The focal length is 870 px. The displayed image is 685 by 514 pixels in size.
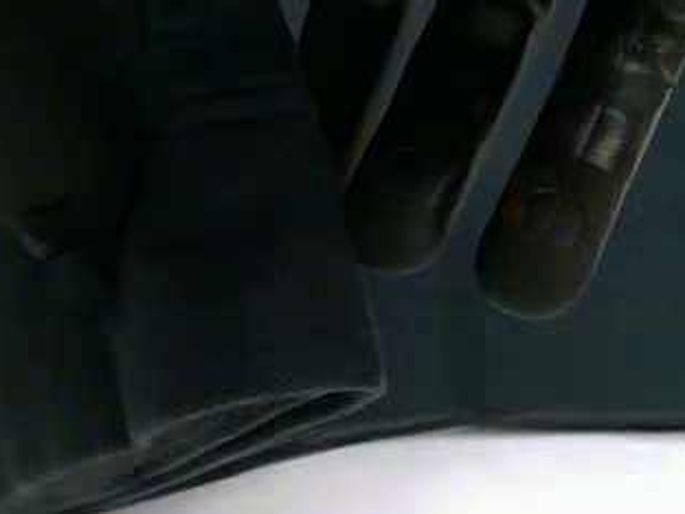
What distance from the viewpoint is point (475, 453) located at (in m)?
0.269

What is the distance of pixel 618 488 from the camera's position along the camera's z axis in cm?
30.2

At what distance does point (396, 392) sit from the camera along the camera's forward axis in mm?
250

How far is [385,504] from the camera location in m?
0.242

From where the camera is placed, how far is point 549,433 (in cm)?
29.2

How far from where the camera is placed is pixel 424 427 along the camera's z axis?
256 millimetres
